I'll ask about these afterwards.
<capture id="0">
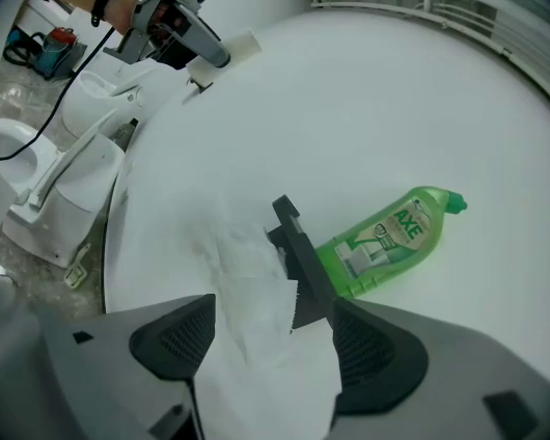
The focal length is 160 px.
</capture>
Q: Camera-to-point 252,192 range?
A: 33.1 centimetres
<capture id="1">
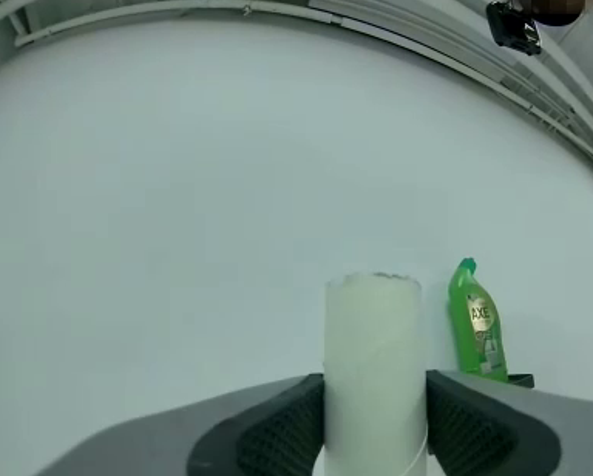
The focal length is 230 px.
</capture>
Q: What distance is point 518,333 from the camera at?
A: 31.7 centimetres
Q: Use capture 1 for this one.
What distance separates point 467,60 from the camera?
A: 95.8 centimetres
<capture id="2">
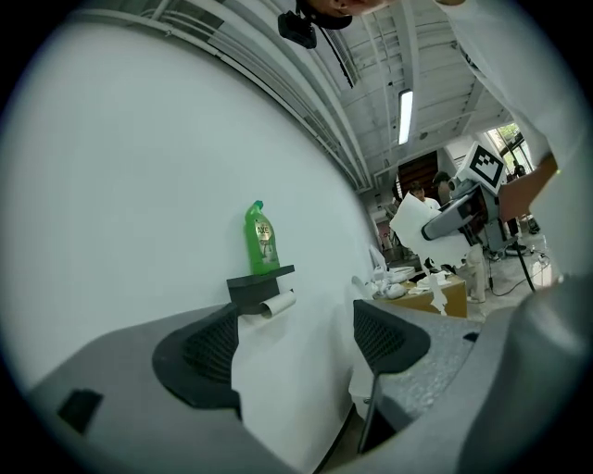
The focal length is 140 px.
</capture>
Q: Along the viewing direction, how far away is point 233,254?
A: 36.2 centimetres
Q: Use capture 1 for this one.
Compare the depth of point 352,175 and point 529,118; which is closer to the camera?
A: point 352,175
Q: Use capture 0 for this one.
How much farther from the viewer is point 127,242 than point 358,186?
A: 25.6 centimetres
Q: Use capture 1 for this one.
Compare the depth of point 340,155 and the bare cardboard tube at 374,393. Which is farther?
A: point 340,155
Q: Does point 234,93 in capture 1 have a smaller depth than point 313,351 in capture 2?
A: no
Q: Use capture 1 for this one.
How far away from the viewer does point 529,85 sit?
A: 90.5 centimetres
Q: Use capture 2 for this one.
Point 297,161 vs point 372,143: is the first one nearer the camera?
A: yes
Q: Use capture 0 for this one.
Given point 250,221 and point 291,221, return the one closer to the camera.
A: point 291,221
